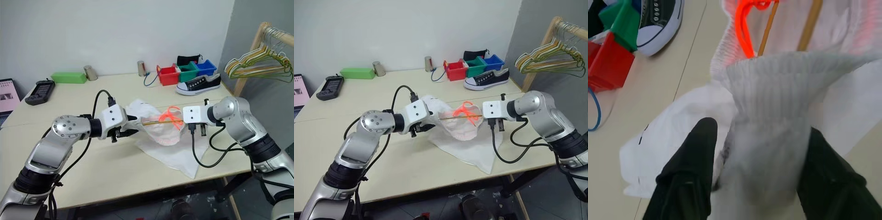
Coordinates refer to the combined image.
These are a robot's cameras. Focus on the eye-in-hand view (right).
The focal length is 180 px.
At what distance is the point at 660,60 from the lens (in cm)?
38.5

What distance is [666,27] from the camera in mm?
376

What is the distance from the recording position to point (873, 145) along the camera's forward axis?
0.16 m

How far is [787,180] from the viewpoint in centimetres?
6.4

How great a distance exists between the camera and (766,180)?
66 millimetres

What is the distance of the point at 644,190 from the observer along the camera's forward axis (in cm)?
21.3

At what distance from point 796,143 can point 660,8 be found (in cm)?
45.2

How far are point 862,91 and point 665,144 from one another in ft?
0.71

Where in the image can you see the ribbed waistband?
[771,92]

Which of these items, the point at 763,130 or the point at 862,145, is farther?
the point at 862,145

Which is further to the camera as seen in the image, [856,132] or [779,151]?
[856,132]

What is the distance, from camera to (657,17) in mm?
384

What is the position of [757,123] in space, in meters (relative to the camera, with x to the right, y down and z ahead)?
(0.008, 0.004, 0.066)

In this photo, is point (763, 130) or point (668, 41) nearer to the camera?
point (763, 130)

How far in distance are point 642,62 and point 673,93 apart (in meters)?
0.17

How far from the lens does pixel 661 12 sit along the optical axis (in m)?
0.39

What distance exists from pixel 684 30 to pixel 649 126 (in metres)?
0.25

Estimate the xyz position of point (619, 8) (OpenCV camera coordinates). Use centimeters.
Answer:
(-30.0, -26.7, 46.5)
